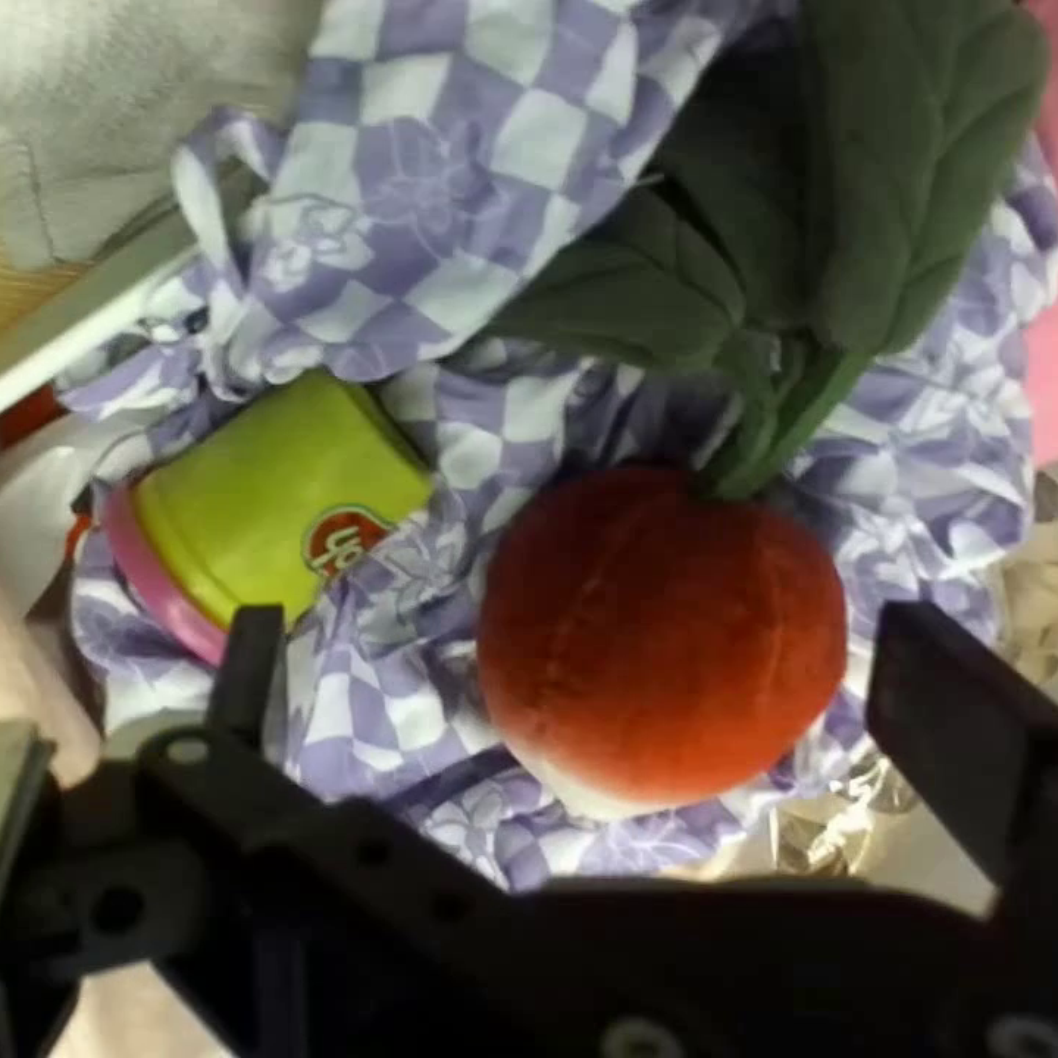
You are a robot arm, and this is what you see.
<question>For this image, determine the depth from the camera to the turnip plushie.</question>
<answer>The turnip plushie appears at a camera distance of 20.4 cm.</answer>
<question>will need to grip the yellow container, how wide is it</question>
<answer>Measured across, the yellow container comes to 3.8 cm.</answer>
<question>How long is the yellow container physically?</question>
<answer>Along its longest axis, the yellow container measures 6.1 cm.</answer>
